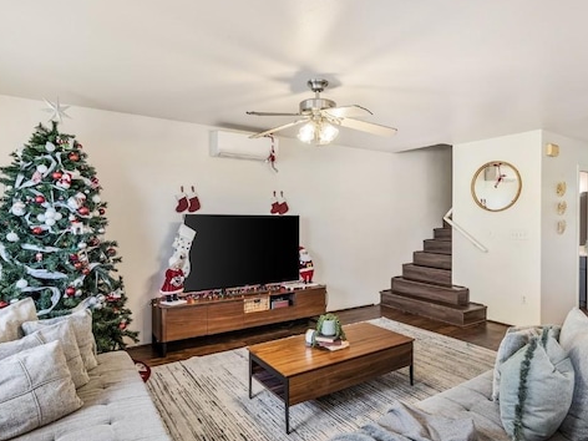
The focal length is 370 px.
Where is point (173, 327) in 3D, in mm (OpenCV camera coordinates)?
(-1172, 1053, 3722)

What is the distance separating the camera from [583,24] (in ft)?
6.20

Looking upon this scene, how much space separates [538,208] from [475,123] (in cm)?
129

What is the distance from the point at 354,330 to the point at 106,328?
1.95 meters

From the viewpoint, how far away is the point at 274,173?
477 centimetres

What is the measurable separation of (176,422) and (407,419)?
1693 millimetres

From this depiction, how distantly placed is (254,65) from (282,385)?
219 centimetres

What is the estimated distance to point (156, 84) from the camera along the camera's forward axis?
303cm

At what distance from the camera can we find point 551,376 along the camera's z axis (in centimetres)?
135

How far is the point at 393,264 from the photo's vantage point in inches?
229

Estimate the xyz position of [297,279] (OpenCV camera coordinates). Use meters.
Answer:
(0.05, 0.74, 4.60)

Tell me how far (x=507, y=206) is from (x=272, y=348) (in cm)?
355

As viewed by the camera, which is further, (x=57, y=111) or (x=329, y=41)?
(x=57, y=111)

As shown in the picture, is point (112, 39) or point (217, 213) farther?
point (217, 213)

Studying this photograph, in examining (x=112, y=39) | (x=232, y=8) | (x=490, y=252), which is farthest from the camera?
(x=490, y=252)

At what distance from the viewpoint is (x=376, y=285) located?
5.66 meters

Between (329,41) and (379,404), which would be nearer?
(329,41)

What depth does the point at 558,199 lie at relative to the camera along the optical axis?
4.39m

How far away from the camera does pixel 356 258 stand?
5.45 metres

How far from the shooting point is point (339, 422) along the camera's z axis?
7.82 ft

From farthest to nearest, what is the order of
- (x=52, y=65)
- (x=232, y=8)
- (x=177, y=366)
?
(x=177, y=366)
(x=52, y=65)
(x=232, y=8)

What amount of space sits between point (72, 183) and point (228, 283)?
182 centimetres

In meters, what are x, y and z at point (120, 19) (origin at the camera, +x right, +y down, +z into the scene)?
(-0.92, -1.07, 2.06)
